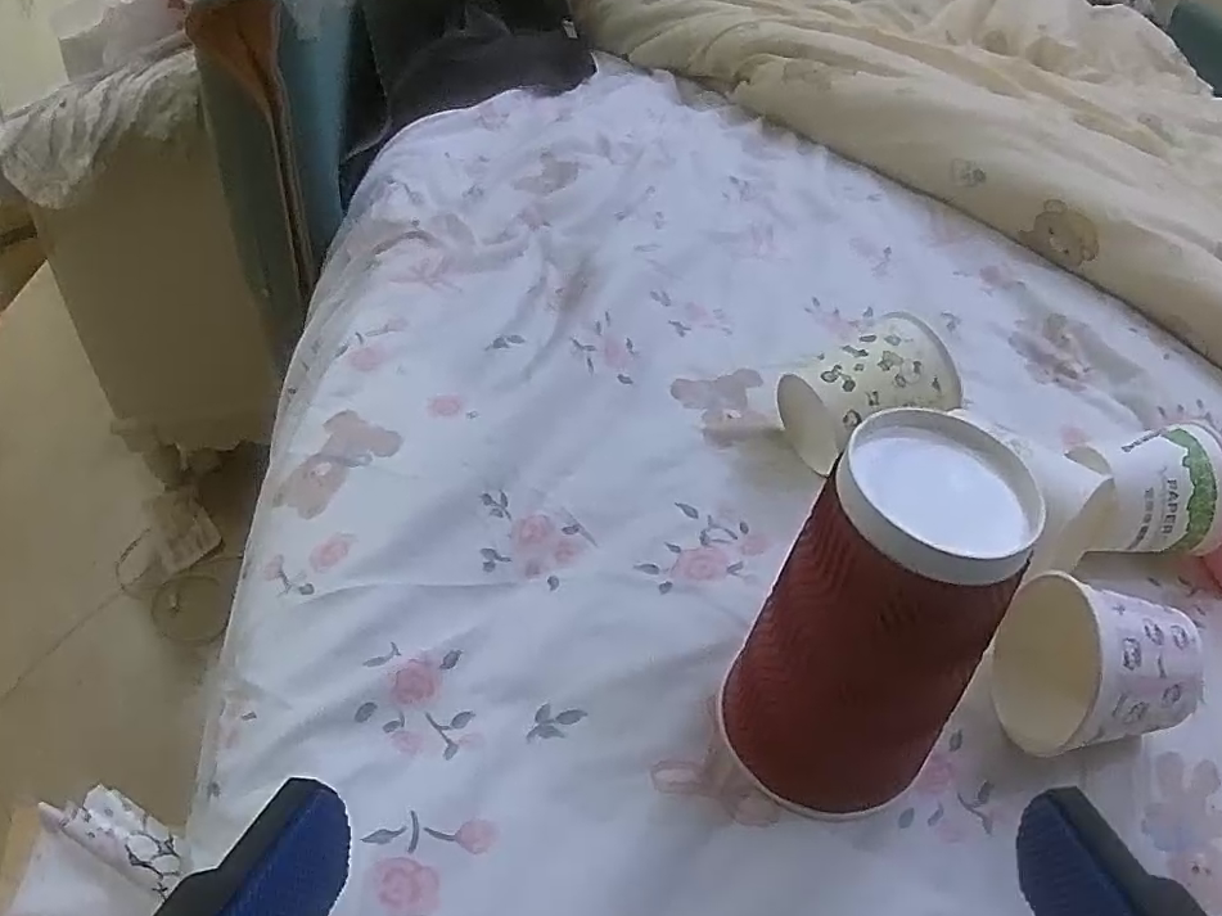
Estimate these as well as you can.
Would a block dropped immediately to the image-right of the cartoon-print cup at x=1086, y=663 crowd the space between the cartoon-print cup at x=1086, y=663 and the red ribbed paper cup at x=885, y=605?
no

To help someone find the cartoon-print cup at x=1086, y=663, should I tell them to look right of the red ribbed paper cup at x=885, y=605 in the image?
yes

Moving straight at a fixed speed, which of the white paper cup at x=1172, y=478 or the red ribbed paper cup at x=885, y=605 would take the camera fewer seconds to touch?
the red ribbed paper cup

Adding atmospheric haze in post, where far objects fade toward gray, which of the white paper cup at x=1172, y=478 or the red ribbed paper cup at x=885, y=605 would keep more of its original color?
the red ribbed paper cup

